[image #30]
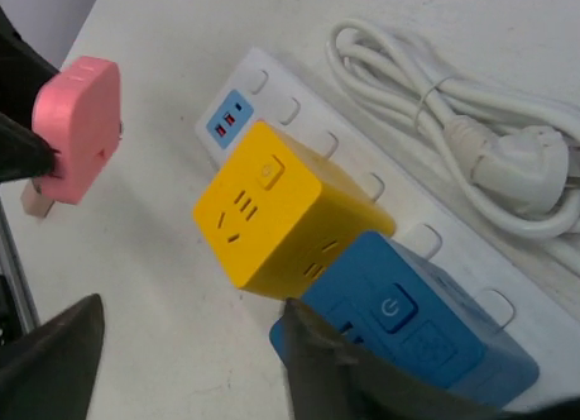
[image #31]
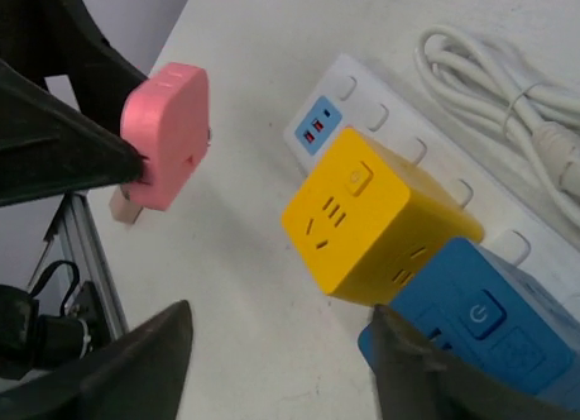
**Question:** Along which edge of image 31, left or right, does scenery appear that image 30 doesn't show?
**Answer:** left

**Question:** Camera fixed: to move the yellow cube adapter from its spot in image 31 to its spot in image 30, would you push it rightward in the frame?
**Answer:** no

